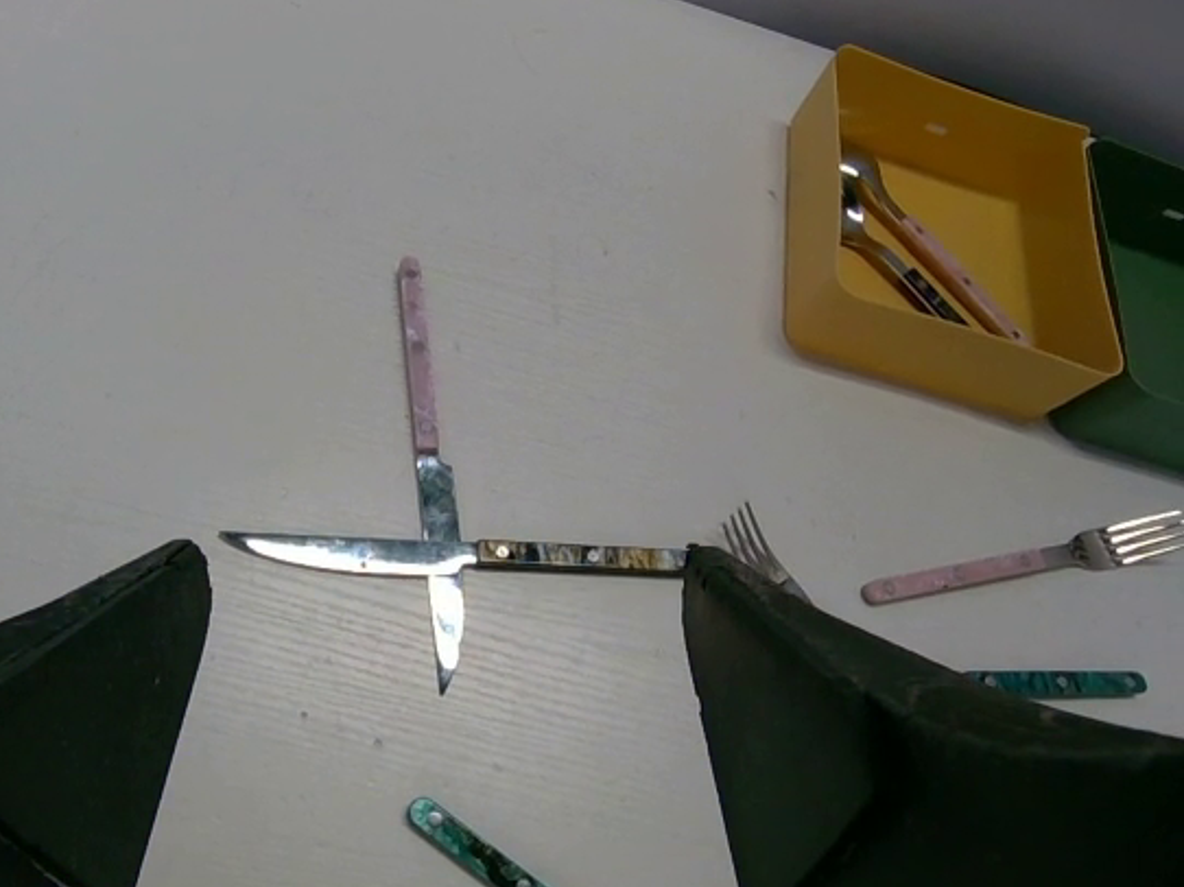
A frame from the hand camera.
- the yellow bin breadth: 20 cm.
- nearest to cam (the yellow bin|the pink handle @ (918, 584)): The pink handle.
- est. distance the yellow bin @ (981, 169) to the pink handle @ (918, 584): 33 cm.
